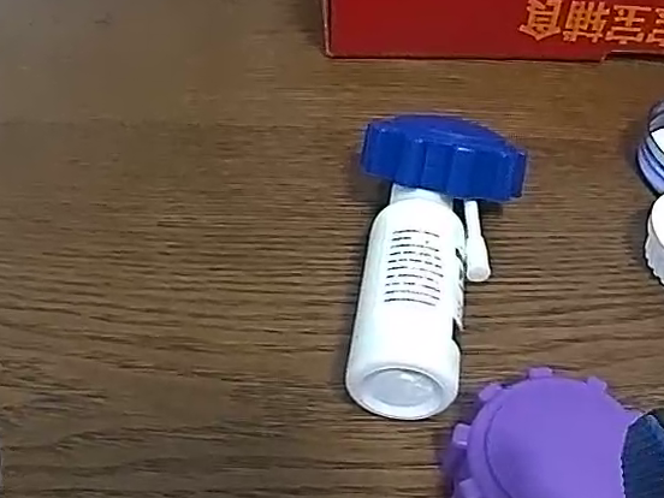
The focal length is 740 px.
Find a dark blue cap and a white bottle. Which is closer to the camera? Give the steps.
Dark blue cap: pixel (440, 154), depth ~ 21.8 cm
White bottle: pixel (410, 298), depth ~ 18.5 cm
Comparison: 18.5 < 21.8
Closer to the camera: white bottle
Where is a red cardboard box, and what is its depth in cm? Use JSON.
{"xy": [555, 10], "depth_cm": 30.9}
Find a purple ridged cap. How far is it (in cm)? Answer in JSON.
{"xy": [543, 485], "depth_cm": 15.4}
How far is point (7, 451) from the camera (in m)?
0.178
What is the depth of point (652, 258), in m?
0.224
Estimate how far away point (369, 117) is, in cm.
29.4
